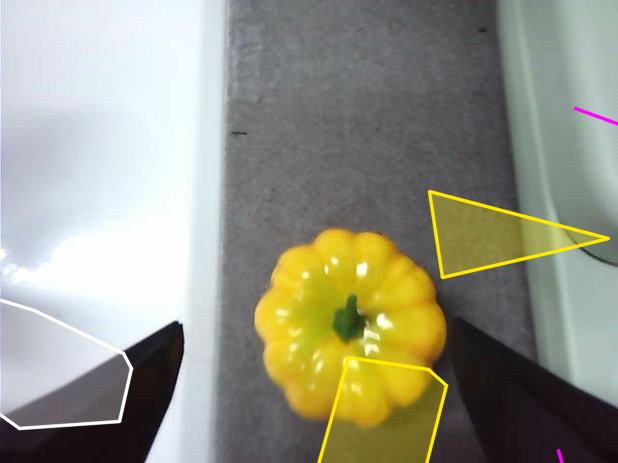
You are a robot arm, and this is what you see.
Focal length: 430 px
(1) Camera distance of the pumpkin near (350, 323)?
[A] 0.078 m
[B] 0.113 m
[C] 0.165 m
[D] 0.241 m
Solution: [C]
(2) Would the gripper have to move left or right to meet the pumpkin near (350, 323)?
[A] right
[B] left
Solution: [A]
